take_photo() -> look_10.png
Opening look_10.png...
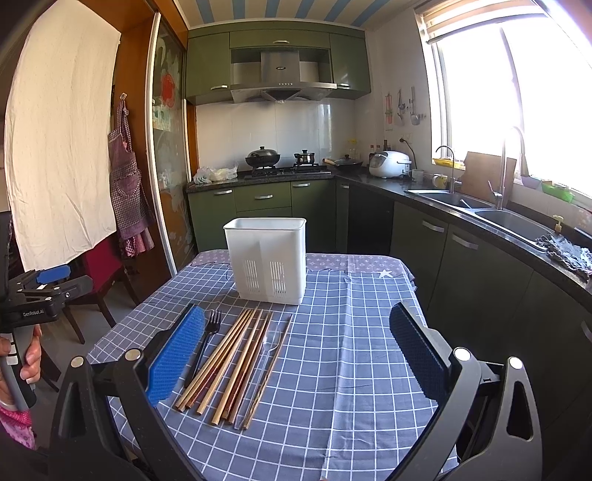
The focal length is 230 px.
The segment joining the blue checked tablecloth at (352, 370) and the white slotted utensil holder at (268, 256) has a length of 0.233 metres.
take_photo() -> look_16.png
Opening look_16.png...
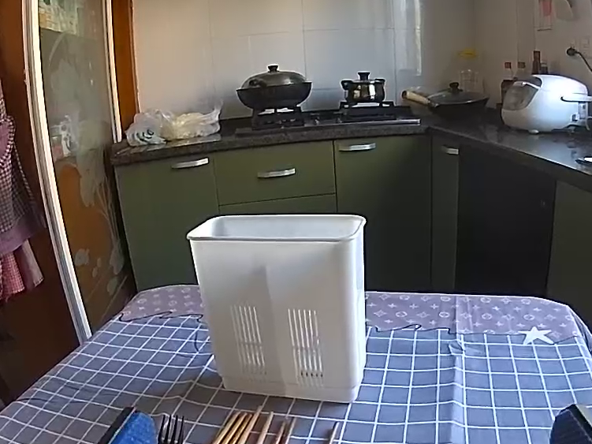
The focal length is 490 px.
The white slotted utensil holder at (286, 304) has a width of 0.142 metres.
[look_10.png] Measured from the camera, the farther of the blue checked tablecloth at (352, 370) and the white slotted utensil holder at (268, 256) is the white slotted utensil holder.
